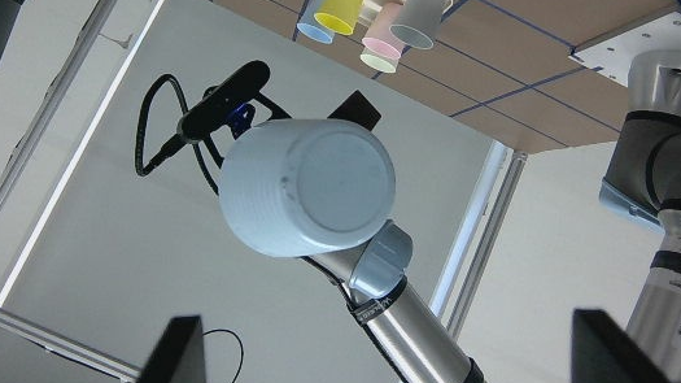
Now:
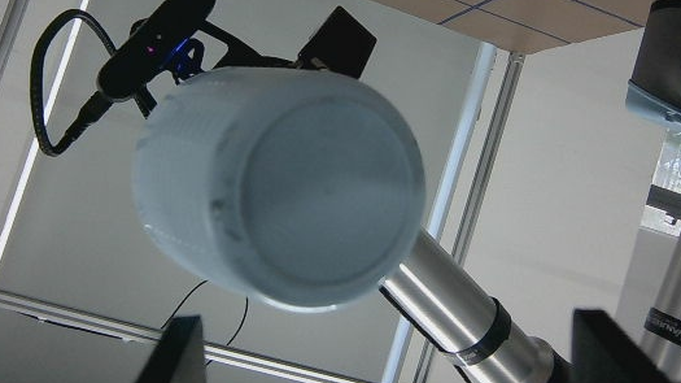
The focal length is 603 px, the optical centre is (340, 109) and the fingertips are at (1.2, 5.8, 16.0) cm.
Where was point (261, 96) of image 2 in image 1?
[311, 122]
